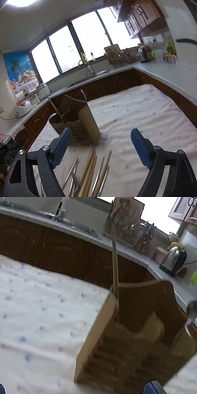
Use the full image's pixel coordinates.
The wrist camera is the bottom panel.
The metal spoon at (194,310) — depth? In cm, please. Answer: Maybe 32.0 cm.
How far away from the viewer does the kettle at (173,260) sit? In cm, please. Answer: Estimated at 146.9 cm.
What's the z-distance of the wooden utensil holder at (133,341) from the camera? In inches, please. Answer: Estimated at 10.6 in.
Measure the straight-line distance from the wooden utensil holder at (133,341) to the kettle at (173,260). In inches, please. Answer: The distance is about 53.3 in.
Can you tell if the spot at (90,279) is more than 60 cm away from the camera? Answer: Yes
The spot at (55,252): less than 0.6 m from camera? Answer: No
